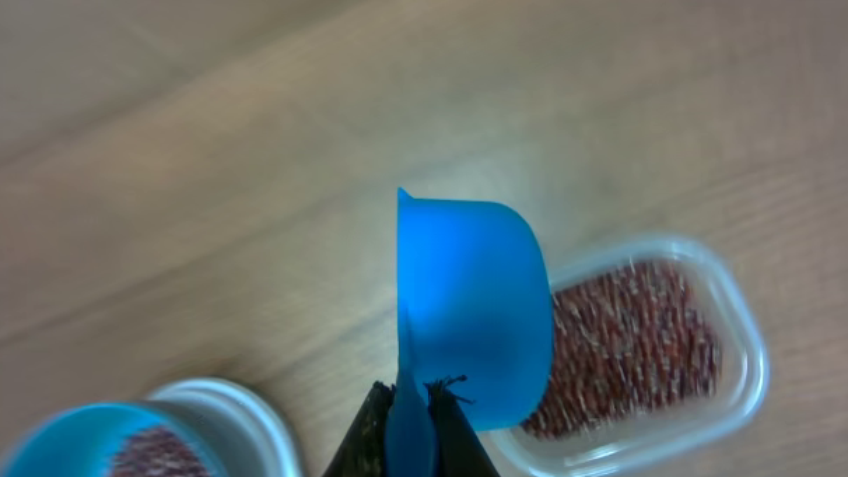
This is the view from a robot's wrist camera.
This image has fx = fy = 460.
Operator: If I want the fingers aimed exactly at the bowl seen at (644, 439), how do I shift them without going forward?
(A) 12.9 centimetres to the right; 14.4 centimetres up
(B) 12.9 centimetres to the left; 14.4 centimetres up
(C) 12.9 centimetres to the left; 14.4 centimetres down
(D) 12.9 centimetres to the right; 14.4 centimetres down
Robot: D
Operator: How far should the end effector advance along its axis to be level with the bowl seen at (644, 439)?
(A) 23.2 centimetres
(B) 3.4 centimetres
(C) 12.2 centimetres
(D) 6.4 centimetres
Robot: C
